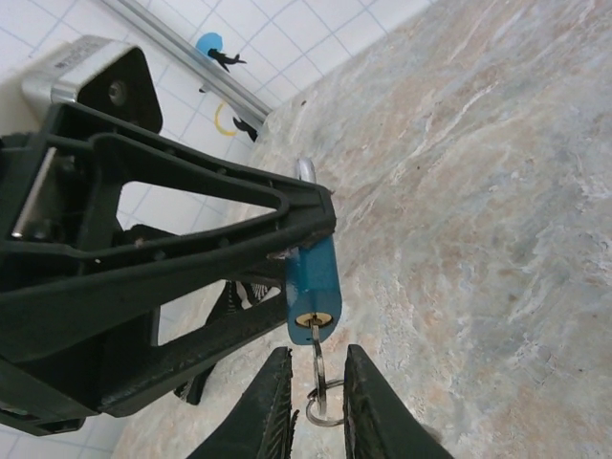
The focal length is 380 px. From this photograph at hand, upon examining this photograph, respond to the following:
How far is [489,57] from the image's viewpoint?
1.091 feet

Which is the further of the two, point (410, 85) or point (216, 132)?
point (216, 132)

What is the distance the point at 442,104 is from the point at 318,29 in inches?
13.47

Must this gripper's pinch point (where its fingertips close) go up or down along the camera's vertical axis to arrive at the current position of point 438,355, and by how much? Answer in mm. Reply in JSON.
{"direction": "down", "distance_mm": 43}

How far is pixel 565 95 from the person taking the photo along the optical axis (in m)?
0.254

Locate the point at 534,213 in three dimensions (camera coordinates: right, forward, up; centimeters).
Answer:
(13.9, 22.9, 1.0)

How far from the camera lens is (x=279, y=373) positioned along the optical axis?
0.077 m

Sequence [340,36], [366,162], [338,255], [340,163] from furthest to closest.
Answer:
[340,36], [340,163], [366,162], [338,255]

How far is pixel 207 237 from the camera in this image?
89 mm

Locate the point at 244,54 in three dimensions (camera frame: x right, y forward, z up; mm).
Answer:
(-123, 699, 330)

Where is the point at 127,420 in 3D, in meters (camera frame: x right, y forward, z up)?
(-0.294, 0.599, -0.308)

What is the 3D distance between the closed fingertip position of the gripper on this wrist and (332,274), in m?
0.024

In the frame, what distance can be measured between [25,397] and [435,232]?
0.256 meters

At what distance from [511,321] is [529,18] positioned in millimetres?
269

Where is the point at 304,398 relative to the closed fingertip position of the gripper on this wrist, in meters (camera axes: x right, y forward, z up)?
(-0.006, 0.206, -0.101)

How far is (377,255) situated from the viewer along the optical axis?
0.318m

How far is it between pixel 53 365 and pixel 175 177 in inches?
2.24

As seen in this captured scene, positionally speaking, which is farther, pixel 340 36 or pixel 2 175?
pixel 340 36

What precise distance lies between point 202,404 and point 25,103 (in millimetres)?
375

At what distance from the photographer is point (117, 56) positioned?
136 millimetres

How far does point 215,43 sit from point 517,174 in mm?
629

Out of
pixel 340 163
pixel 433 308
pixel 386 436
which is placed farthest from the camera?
pixel 340 163

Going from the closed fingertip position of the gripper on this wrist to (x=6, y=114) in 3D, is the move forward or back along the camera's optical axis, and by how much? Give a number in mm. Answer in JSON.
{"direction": "forward", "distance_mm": 28}

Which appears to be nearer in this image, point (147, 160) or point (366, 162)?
point (147, 160)

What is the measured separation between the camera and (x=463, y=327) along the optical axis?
229 mm

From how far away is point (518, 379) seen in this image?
19.2cm

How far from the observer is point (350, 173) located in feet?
1.366
